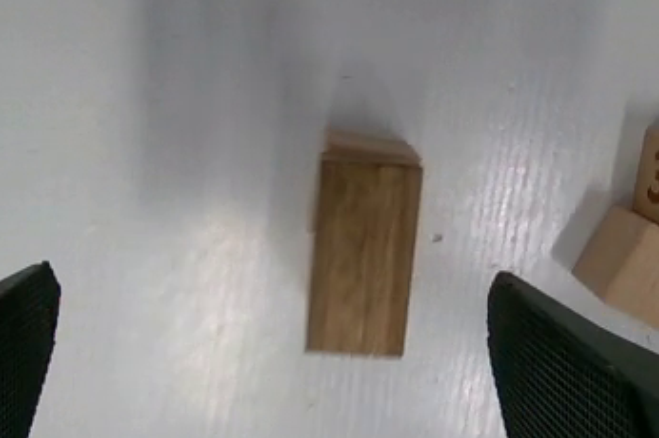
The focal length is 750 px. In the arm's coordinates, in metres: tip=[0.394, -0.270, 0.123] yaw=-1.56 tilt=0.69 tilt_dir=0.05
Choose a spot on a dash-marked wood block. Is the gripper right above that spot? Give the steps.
Dash-marked wood block: pixel (366, 218)
Spot straight below the gripper: (292, 183)
Offset right in the image: about 0.023 m
Offset up in the image: about -0.002 m
Image right, in the arm's axes = (cos(yaw), sin(yaw)) = (cos(-1.56), sin(-1.56)) = (0.011, -1.000)
Image up, in the arm's axes = (-sin(yaw), cos(yaw)) = (1.000, 0.011)
Move = offset right * image right + offset up * image up = 0.023 * (0.011, -1.000) + (-0.002) * (1.000, 0.011) = (-0.002, -0.023) m
New position = tip + move = (0.394, -0.270) + (-0.002, -0.023) = (0.392, -0.293) m
Distance to move = sqrt((-0.002)^2 + (-0.023)^2) = 0.023 m
Lined up (within 0.02 m)? 0.023 >= 0.02, so no
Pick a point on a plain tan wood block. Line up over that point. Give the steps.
Plain tan wood block: pixel (646, 271)
Spot straight below the gripper: (292, 183)
Offset right in the image: about 0.114 m
Offset up in the image: about -0.022 m
Image right, in the arm's axes = (cos(yaw), sin(yaw)) = (cos(-1.56), sin(-1.56)) = (0.011, -1.000)
Image up, in the arm's axes = (-sin(yaw), cos(yaw)) = (1.000, 0.011)
Move = offset right * image right + offset up * image up = 0.114 * (0.011, -1.000) + (-0.022) * (1.000, 0.011) = (-0.021, -0.114) m
New position = tip + move = (0.394, -0.270) + (-0.021, -0.114) = (0.373, -0.384) m
Distance to move = sqrt((-0.021)^2 + (-0.114)^2) = 0.116 m
Lined up already (within 0.02 m)? 0.116 >= 0.02, so no
